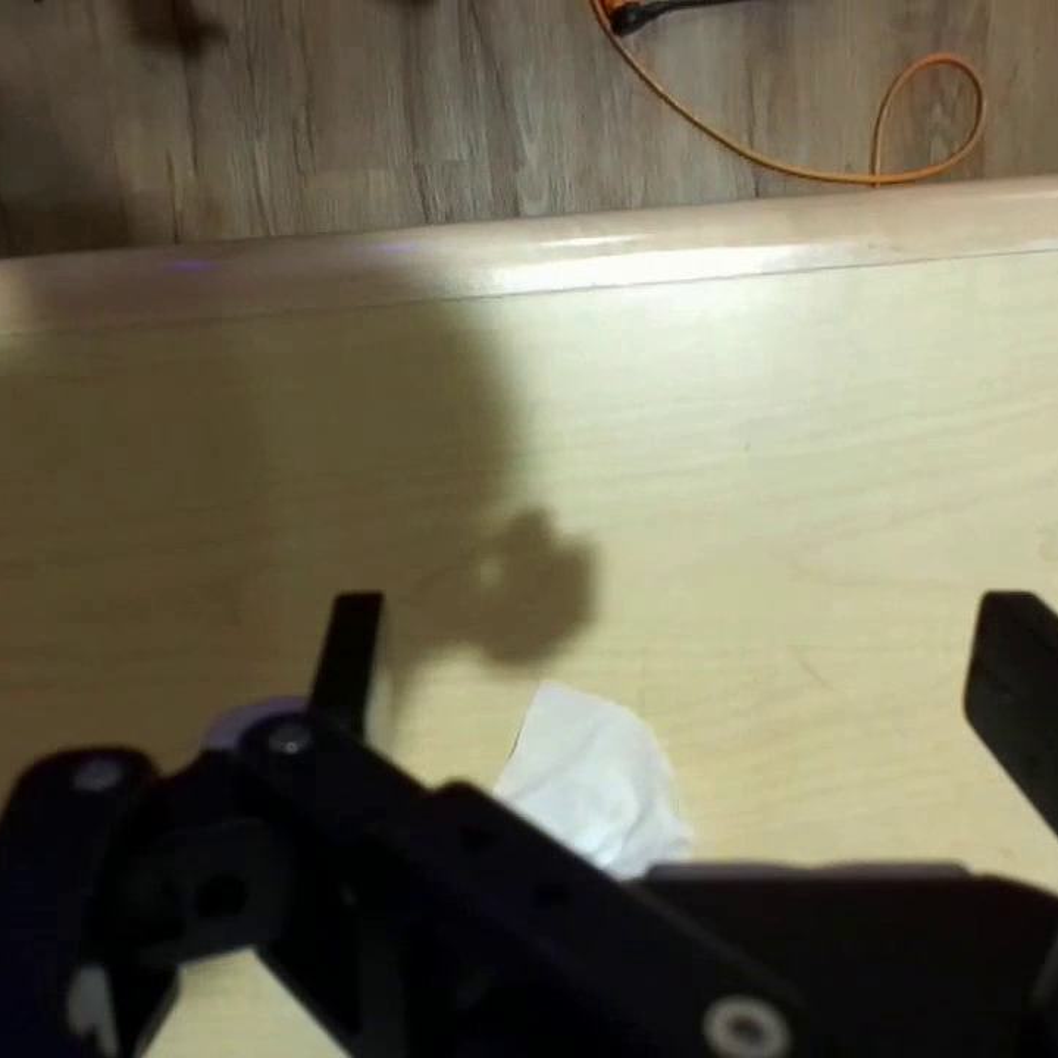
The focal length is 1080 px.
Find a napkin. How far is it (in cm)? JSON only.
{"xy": [597, 779], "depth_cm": 42.4}
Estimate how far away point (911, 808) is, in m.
0.435
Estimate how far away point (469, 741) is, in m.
0.421
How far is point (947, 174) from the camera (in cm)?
121.9
